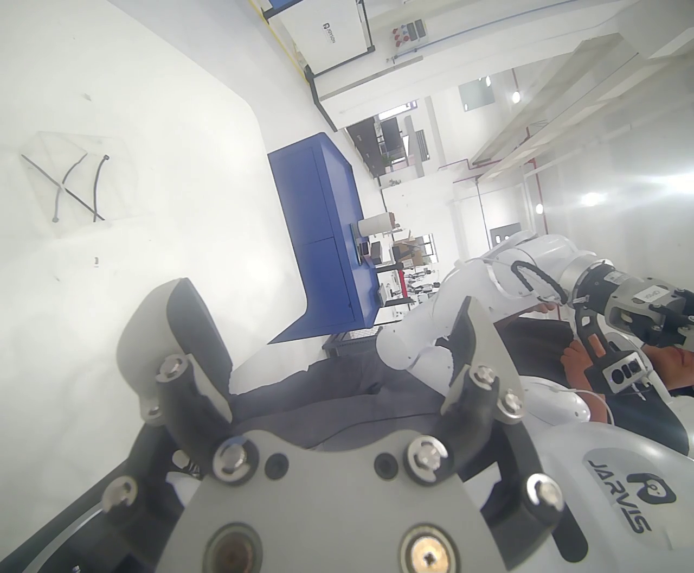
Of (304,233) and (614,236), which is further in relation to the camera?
(614,236)

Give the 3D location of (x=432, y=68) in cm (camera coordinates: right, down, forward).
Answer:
(147.3, -336.7, 383.6)

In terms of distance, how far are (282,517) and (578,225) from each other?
7254mm

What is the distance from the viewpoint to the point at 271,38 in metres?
2.966

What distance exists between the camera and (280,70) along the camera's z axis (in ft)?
10.041

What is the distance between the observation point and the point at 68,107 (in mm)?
267

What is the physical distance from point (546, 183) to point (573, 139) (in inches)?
42.26

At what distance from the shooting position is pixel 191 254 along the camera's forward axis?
40.8cm

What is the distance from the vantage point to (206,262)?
1.428 feet

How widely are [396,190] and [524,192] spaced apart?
3.199 meters

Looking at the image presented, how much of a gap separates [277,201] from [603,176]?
21.326ft

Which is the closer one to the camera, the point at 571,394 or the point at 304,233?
the point at 571,394

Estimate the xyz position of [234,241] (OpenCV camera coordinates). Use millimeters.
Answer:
(-209, -91, 523)

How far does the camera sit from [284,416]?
0.785 m

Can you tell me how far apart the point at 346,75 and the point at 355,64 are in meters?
0.212

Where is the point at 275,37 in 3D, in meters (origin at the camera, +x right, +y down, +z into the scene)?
(-0.764, -3.060, 3.016)

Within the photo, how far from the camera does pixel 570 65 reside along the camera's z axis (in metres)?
4.012

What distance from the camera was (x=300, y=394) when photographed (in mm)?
849

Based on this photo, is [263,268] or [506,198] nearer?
[263,268]

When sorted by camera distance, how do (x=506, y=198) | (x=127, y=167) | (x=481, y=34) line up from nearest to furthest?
(x=127, y=167), (x=481, y=34), (x=506, y=198)

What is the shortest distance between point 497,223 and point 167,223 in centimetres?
778.6

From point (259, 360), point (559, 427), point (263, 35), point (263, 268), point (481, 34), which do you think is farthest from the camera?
point (481, 34)

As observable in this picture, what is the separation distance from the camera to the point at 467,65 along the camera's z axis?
3797 mm
